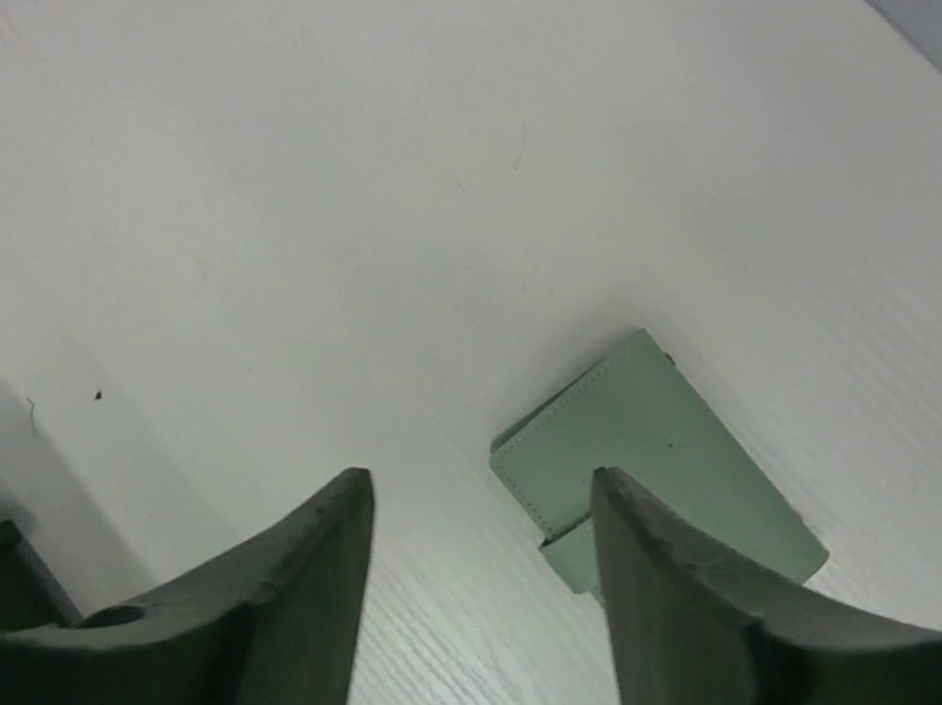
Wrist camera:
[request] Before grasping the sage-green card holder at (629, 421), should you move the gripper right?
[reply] yes
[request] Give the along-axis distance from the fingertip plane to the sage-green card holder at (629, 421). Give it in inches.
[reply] The sage-green card holder at (629, 421) is 3.1 inches ahead.
